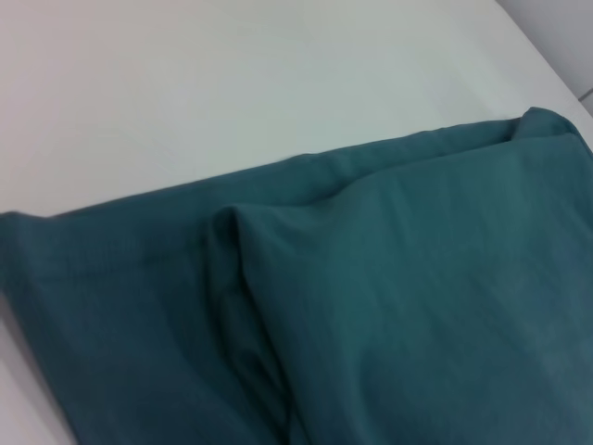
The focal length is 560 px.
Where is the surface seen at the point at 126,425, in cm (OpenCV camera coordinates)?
(-4.6, 5.6, 15.9)

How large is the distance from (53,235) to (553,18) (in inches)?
34.53

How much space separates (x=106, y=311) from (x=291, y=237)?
71 mm

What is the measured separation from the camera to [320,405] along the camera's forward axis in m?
0.178

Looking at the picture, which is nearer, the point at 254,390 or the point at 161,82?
the point at 254,390

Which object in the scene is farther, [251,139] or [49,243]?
[251,139]

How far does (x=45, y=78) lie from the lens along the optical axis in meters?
0.216

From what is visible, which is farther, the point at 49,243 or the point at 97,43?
the point at 97,43

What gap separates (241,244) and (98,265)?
48 millimetres

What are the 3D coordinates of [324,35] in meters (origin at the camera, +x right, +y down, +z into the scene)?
(0.024, -0.134, 0.398)

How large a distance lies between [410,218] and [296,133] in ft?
0.248

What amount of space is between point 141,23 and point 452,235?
7.40 inches

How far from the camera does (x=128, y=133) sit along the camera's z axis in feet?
0.744

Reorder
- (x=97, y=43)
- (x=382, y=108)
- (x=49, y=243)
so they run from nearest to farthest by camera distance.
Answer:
(x=49, y=243)
(x=97, y=43)
(x=382, y=108)

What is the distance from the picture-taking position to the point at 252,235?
0.198 meters

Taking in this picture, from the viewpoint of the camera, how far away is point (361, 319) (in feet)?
0.689

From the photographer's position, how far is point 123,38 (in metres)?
0.258

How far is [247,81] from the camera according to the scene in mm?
302

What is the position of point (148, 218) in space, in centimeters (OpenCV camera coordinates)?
(-5.1, -0.3, 20.6)

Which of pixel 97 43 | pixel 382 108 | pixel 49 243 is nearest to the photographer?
pixel 49 243

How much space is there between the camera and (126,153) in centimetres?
22.0

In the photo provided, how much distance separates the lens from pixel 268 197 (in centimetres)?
25.0
